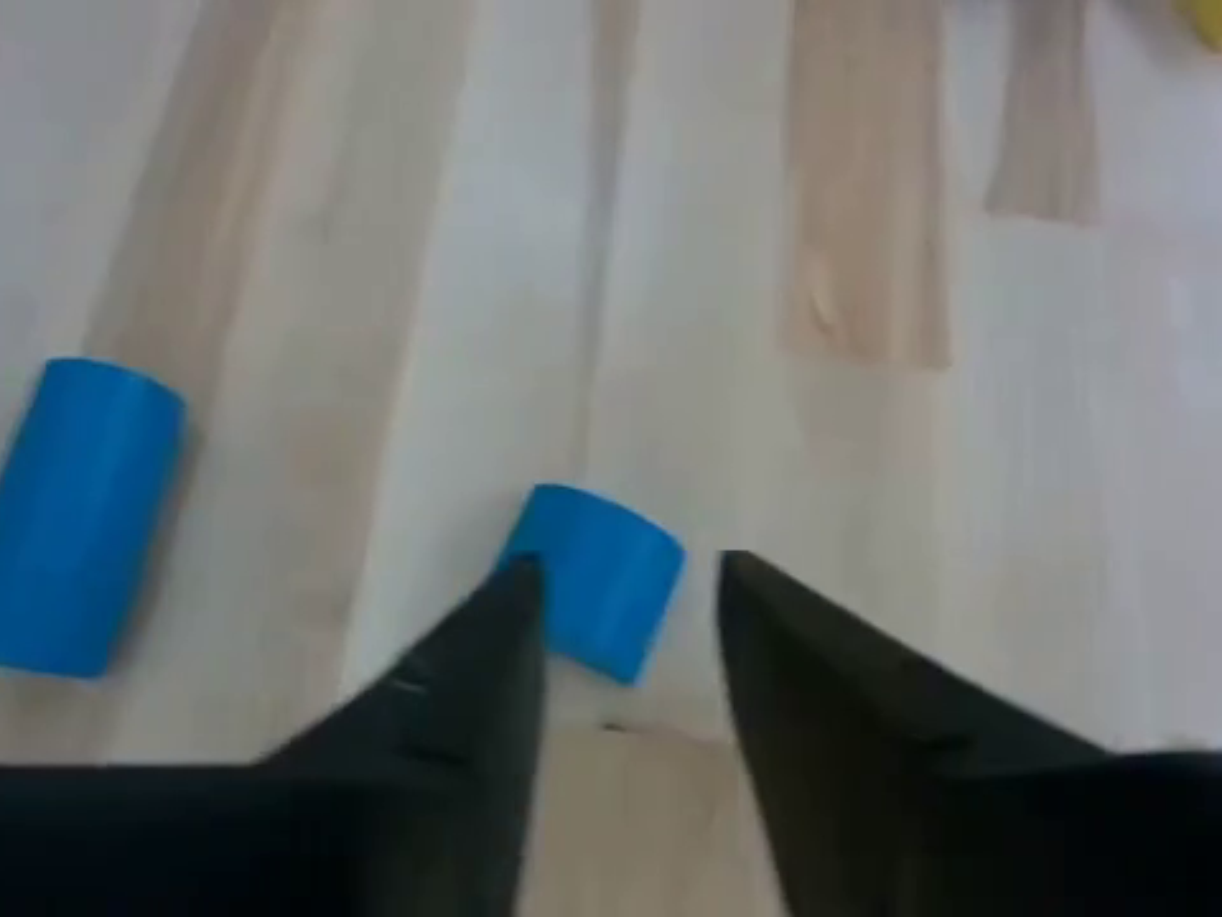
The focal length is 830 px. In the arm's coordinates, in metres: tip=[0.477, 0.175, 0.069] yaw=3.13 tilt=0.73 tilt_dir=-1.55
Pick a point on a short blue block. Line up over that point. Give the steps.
Short blue block: at (596, 584)
Spot straight below the gripper: (632, 659)
Offset right in the picture ≈ -0.007 m
Offset up in the picture ≈ 0.014 m
Picture right, in the arm's axes = (cos(yaw), sin(yaw)) = (cos(3.13), sin(3.13)) = (-1.000, 0.012)
Picture up, in the arm's axes = (-sin(yaw), cos(yaw)) = (-0.012, -1.000)
Move = offset right * picture right + offset up * picture up = -0.007 * (-1.000, 0.012) + 0.014 * (-0.012, -1.000) = (0.007, -0.014) m
Goal = tip + move = (0.477, 0.175) + (0.007, -0.014) = (0.484, 0.161) m
Distance to move = sqrt(0.007^2 + (-0.014)^2) = 0.016 m
Lined up already (within 0.02 m)? 0.016 < 0.02, so yes
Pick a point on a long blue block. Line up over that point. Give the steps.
Long blue block: at (62, 518)
Spot straight below the gripper: (632, 659)
Offset right in the picture ≈ -0.110 m
Offset up in the picture ≈ 0.024 m
Picture right, in the arm's axes = (cos(yaw), sin(yaw)) = (cos(3.13), sin(3.13)) = (-1.000, 0.012)
Picture up, in the arm's axes = (-sin(yaw), cos(yaw)) = (-0.012, -1.000)
Move = offset right * picture right + offset up * picture up = -0.110 * (-1.000, 0.012) + 0.024 * (-0.012, -1.000) = (0.110, -0.025) m
Goal = tip + move = (0.477, 0.175) + (0.110, -0.025) = (0.587, 0.150) m
Distance to move = sqrt(0.110^2 + (-0.025)^2) = 0.113 m
Lined up already (within 0.02 m)? 0.113 >= 0.02, so no
